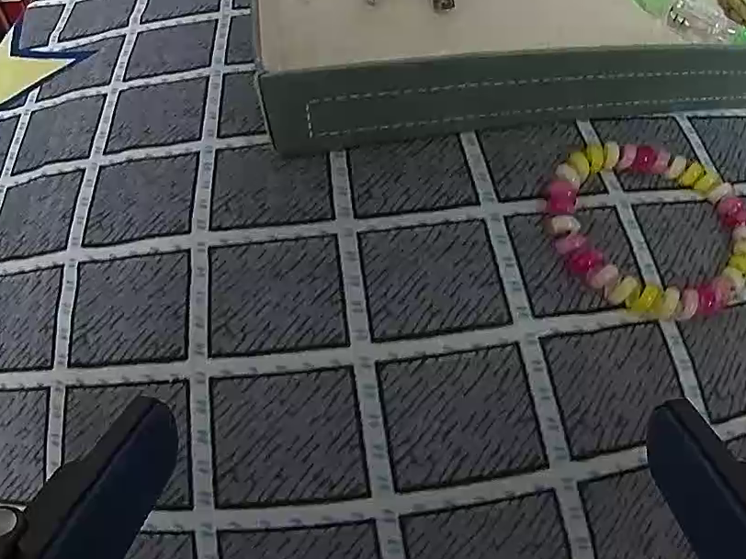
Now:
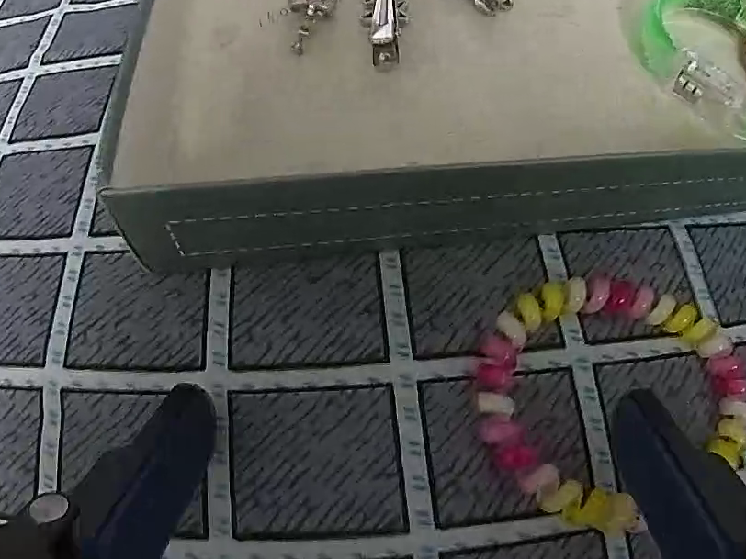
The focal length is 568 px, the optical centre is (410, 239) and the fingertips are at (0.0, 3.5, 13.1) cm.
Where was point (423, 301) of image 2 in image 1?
[498, 164]
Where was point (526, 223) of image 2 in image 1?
[568, 108]
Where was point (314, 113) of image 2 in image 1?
[395, 43]
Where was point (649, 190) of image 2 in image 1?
[658, 80]
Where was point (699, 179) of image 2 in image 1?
[694, 72]
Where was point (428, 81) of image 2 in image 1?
[479, 19]
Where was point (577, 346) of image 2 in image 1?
[617, 192]
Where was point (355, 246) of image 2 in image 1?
[443, 128]
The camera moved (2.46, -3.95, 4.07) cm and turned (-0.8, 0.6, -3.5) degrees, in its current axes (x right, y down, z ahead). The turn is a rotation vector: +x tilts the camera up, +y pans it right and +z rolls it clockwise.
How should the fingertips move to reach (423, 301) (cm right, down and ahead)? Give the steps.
Same point in image 1: (498, 164)
Lens distortion: small
Without the rotation = (498, 164) rotated by (0.8, -0.6, 3.5) degrees = (497, 161)
Parallax in y = 161 − 301 = -140 px
Pixels from centre = 161 − 239 = -78 px
Depth = (focal length × move down − pixels from centre × move ahead) / parallax = (568 × (-3.95) − (-78) × 4.07) / (-140) = (-2243.6 − (-317.46)) / (-140) = -1926.14 / (-140) = 13.8 cm
Right of the camera = (x − centre x) × depth / focal length = (423 − 410) × 13.8 / 568 = 0.3 cm
Down from the camera = (y − centre y) × depth / focal length = (301 − 239) × 13.8 / 568 = 1.5 cm
Offset = (right, down, depth) − fingertips = (0.3, 1.5, 13.8) − (0.0, 3.5, 13.1) = (0.3, -2.0, 0.7) cm
Between the fingers? maybe
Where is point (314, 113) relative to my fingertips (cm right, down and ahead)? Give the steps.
Same point in image 1: (395, 43)
Lens distortion: small
Without the rotation = (395, 43) rotated by (0.8, -0.6, 3.5) degrees = (401, 33)
Parallax in x = 401 − 314 = 87 px
Pixels from centre = 401 − 410 = -9 px
Depth = (focal length × move right − pixels from centre × move ahead) / parallax = (568 × 2.46 − (-9) × 4.07) / 87 = (1397.28 − (-36.63)) / 87 = 1433.91 / 87 = 16.5 cm
Right of the camera = (x − centre x) × depth / focal length = (314 − 410) × 16.5 / 568 = -2.8 cm
Down from the camera = (y − centre y) × depth / focal length = (113 − 239) × 16.5 / 568 = -3.7 cm
Offset = (right, down, depth) − fingertips = (-2.8, -3.7, 16.5) − (0.0, 3.5, 13.1) = (-2.8, -7.2, 3.4) cm
Between the fingers? no
